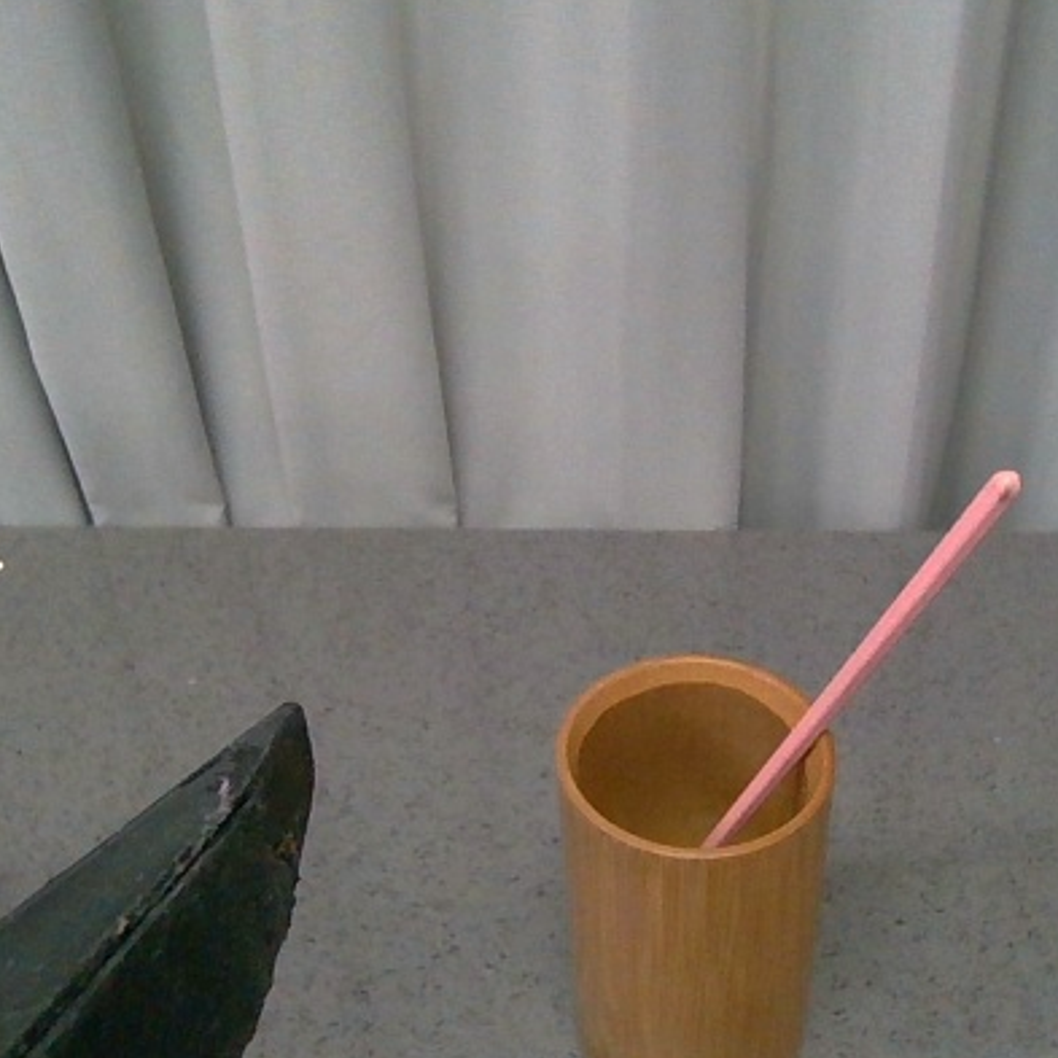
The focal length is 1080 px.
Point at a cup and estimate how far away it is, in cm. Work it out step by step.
Location: (690, 938)
Endpoints: (569, 888), (819, 888)
Size in pixels = 819 − 569 = 250 px
Physical size ≈ 7.1 cm
Depth = focal length × physical size / size in pixels = 1080 × 7.1 / 250 = 30.7 cm
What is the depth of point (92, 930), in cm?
7.0
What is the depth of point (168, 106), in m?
0.54
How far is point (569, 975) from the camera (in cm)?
38.8
